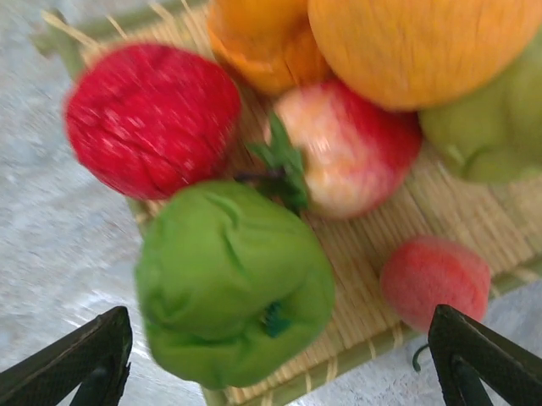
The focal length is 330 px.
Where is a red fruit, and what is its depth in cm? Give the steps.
Location: (153, 113)
Opposite edges: (69, 96), (227, 145)
Size in pixels = sqrt((227 - 69)^2 + (145 - 96)^2) = 165 px
Real size ≈ 5.6 cm
Depth = focal length * real size / size in pixels = 330 * 5.6 / 165 = 11.2 cm
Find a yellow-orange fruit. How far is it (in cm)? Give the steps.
Location: (415, 54)
Opposite edges: (323, 54), (518, 54)
Size in pixels = 518 - 323 = 195 px
Real size ≈ 5.6 cm
Depth = focal length * real size / size in pixels = 330 * 5.6 / 195 = 9.5 cm
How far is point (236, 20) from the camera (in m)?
0.112
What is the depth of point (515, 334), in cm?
15.9
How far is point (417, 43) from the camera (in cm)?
8.7
